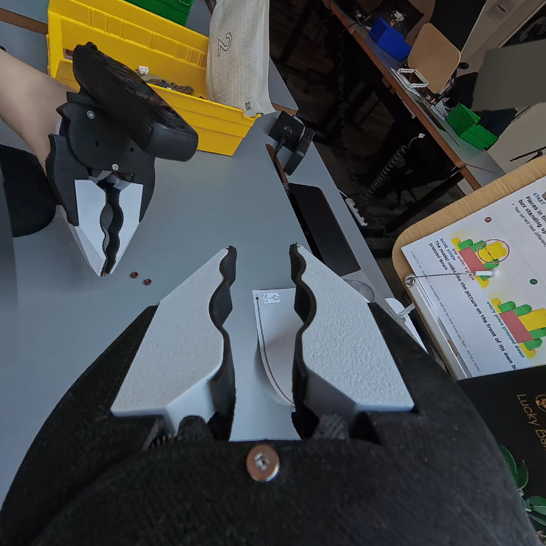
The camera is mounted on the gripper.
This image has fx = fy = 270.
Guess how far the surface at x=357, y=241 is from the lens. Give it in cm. 62.1
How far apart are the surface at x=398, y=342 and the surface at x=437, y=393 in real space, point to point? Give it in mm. 17
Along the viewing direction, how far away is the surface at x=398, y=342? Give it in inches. 3.2
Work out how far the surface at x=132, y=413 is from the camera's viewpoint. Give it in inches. 2.4
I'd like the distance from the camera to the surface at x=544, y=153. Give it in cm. 330.4
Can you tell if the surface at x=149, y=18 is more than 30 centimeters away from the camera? yes
